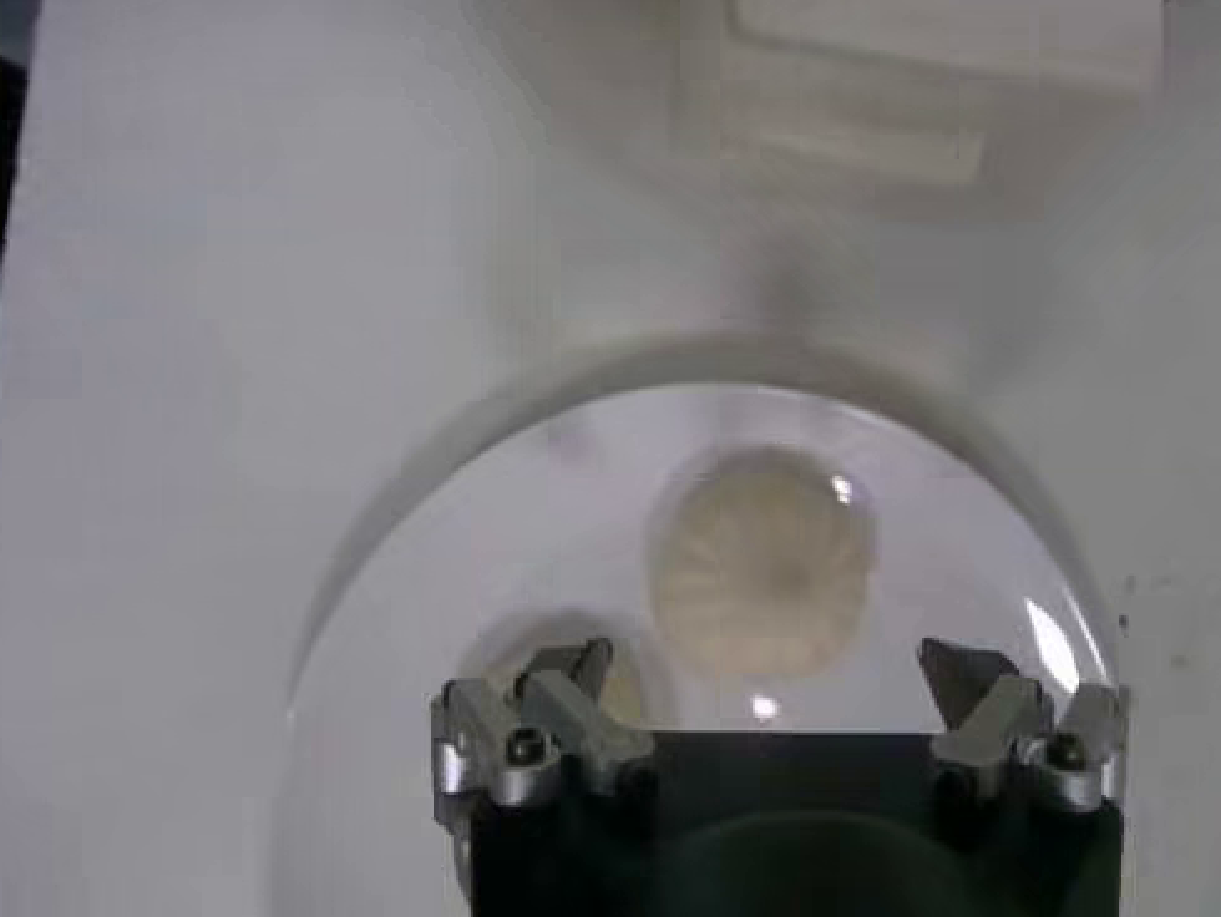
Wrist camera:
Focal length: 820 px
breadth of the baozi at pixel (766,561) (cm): 9
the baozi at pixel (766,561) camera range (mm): 311
